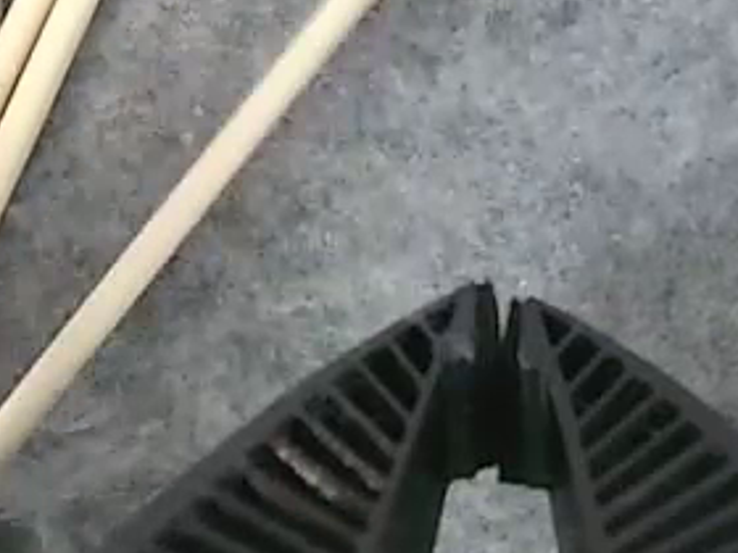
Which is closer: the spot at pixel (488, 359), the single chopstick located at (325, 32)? Looks like the spot at pixel (488, 359).
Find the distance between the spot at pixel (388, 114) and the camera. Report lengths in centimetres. 18.5 cm or so.
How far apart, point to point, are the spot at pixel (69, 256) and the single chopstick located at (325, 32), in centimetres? I get 5.2 cm.
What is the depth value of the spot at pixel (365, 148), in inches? Around 7.3 in.
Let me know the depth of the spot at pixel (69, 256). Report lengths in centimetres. It's about 19.3 cm away.
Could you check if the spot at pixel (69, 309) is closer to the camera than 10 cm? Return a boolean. false
